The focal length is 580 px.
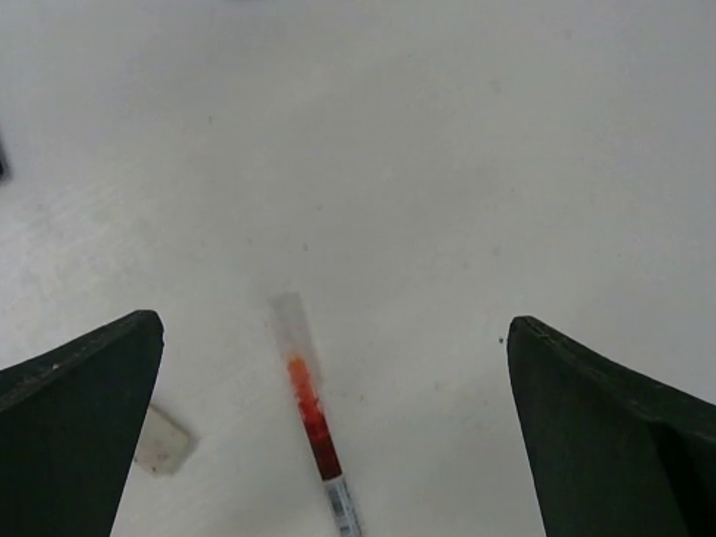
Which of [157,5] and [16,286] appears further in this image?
[157,5]

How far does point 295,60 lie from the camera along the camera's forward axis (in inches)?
10.84

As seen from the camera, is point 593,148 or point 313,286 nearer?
point 313,286

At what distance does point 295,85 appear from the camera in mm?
274

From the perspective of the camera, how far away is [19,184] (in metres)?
0.25

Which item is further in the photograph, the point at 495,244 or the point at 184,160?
the point at 495,244

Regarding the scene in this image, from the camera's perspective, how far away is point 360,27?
283mm

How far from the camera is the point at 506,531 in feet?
0.87

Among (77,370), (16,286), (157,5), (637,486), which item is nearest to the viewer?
(637,486)

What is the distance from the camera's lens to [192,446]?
247 millimetres

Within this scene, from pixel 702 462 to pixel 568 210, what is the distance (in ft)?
0.78

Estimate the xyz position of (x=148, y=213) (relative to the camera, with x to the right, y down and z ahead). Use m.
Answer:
(-0.094, -0.025, 0.255)

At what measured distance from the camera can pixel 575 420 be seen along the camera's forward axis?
4.13 inches

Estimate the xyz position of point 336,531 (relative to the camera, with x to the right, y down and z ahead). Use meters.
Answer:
(-0.009, 0.116, 0.253)

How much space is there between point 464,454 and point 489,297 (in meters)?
0.07

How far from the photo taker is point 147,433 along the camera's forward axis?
23.7 centimetres

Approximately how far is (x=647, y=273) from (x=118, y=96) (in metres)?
0.27

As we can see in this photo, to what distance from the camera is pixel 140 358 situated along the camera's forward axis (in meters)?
0.14

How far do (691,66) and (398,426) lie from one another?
0.25m

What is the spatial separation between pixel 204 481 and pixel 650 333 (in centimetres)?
22.6

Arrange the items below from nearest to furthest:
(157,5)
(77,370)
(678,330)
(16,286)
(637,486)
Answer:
1. (637,486)
2. (77,370)
3. (16,286)
4. (157,5)
5. (678,330)

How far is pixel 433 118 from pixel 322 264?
93 mm

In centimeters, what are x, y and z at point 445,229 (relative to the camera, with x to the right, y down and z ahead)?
(4.2, -1.9, 27.8)
